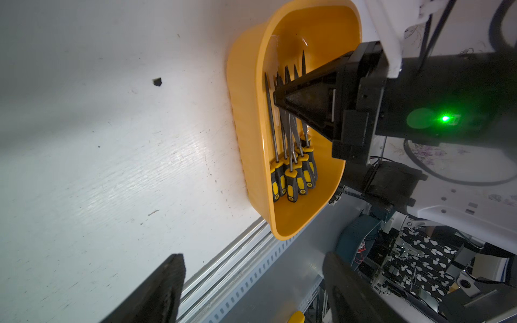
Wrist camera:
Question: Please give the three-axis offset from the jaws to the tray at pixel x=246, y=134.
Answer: left by 0 in, up by 1 in and forward by 4 in

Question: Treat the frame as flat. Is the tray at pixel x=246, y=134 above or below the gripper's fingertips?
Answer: above

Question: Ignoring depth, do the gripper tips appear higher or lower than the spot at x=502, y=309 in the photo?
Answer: higher

